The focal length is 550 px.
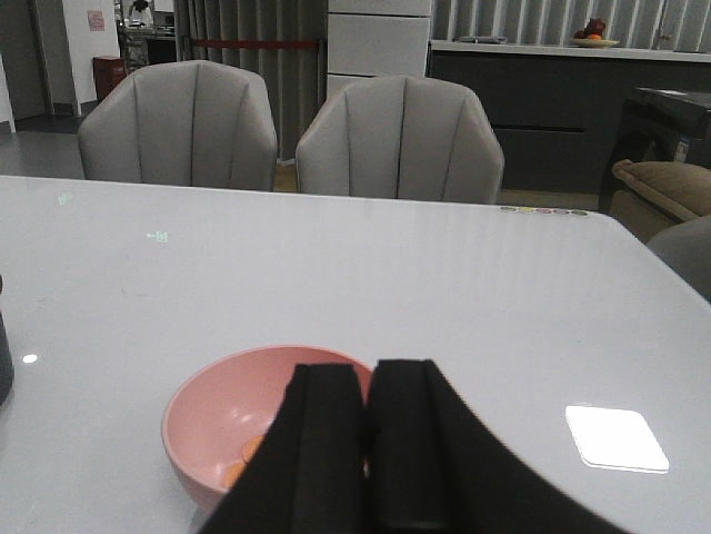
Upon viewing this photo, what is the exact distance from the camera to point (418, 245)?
2.411 feet

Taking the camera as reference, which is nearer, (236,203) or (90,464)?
(90,464)

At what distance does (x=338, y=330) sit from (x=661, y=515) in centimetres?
28.6

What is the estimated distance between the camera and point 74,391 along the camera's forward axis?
421mm

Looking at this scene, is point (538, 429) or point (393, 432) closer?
point (393, 432)

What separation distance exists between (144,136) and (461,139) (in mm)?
773

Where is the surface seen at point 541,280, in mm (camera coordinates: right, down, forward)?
(222, 31, 645)

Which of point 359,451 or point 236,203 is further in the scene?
point 236,203

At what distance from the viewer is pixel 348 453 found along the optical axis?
82 millimetres

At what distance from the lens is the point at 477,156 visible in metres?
1.213

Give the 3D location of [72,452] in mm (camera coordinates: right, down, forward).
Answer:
(-184, 130, 362)

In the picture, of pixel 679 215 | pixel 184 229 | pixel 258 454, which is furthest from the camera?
pixel 679 215

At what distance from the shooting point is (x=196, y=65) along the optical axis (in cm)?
140.7

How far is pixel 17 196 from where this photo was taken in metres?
0.856

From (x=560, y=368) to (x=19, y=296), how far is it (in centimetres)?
52.7

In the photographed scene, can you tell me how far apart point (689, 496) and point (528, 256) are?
393 mm

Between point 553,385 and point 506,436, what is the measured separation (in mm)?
85

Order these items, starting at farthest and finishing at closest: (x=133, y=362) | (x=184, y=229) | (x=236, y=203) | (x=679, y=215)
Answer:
(x=679, y=215)
(x=236, y=203)
(x=184, y=229)
(x=133, y=362)

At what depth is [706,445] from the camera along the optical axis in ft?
1.299

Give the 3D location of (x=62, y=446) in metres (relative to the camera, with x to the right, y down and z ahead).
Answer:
(-0.192, 0.127, 0.366)

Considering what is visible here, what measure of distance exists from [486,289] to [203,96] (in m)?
1.023

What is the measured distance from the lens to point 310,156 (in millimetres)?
1242

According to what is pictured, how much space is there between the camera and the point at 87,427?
1.260 ft
